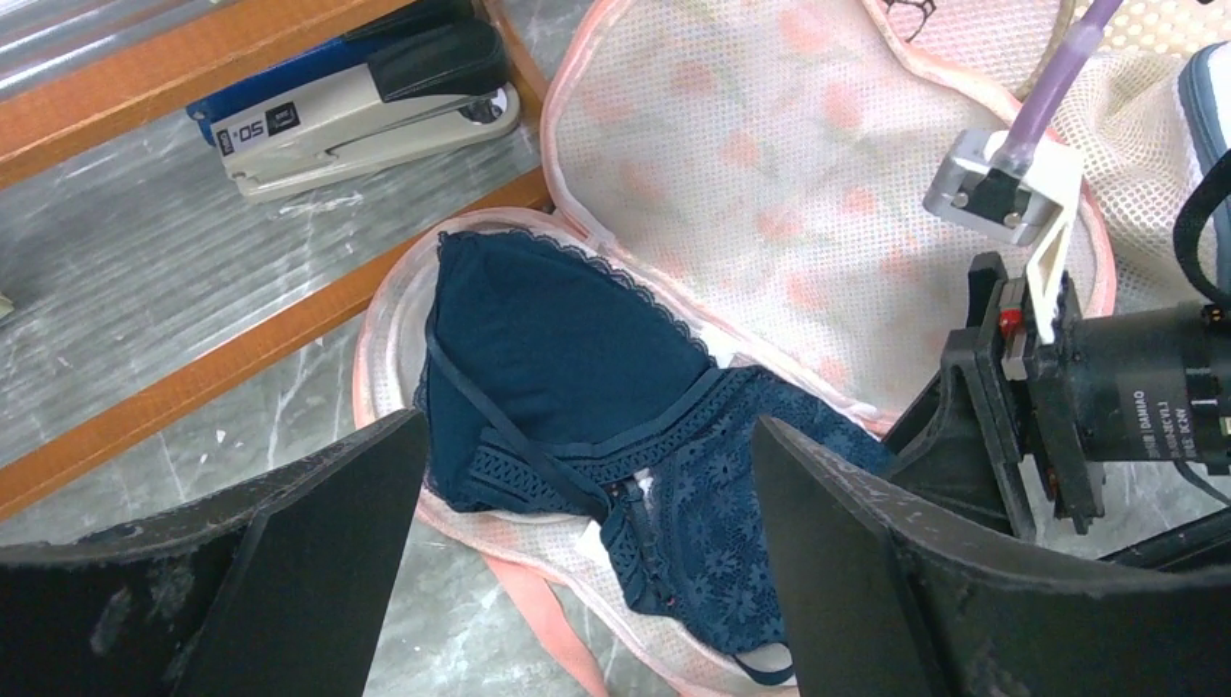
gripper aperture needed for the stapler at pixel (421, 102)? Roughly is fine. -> 5 cm
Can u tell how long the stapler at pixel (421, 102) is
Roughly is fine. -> 14 cm
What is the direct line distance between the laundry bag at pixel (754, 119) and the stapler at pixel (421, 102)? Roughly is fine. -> 17 cm
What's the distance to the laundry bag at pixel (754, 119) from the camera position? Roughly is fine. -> 32 cm
